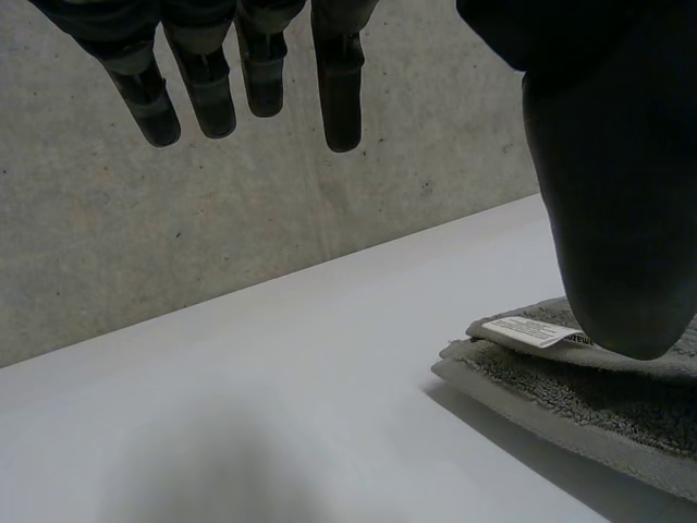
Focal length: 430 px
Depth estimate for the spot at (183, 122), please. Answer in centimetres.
About 56.1 cm.
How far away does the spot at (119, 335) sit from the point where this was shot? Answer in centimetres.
About 54.2 cm.
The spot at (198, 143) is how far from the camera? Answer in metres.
About 0.574 m.
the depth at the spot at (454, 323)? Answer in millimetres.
About 386 mm.
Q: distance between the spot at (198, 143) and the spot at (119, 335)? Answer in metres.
About 0.271 m.
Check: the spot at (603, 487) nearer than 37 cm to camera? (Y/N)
Y.
